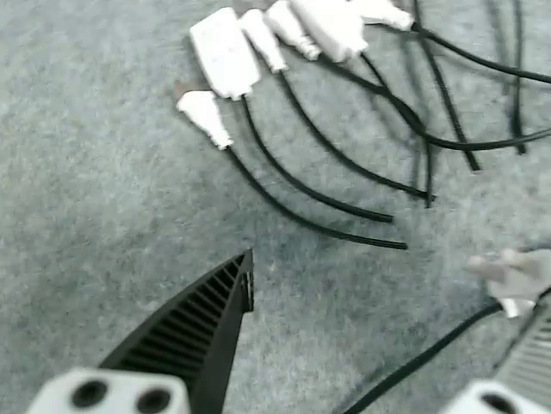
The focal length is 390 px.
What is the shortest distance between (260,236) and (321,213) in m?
0.04

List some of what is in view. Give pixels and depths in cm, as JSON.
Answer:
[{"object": "flat socket block", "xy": [224, 53], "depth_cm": 23.8}, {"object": "loose plug", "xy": [206, 112], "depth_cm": 24.0}]

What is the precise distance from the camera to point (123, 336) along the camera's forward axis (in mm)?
240

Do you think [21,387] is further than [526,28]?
Yes

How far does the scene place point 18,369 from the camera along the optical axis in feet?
0.82

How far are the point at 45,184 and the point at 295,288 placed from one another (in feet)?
0.61

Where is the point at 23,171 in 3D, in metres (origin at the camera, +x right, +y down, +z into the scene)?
(-0.176, -0.025, 0.274)

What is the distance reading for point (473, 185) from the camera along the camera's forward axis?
21.6 cm

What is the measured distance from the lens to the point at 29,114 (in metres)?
0.28

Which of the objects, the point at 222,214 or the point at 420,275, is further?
the point at 222,214

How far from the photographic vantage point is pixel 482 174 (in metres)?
0.22

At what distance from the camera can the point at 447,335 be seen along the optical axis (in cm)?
20.7

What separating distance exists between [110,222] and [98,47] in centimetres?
12.8

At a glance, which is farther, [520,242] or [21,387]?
[21,387]

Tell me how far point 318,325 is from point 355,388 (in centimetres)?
3.7

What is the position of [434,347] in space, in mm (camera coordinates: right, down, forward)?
(84, 74, 207)

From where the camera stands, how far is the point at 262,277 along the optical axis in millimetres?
229

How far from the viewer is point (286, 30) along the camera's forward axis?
0.24 meters
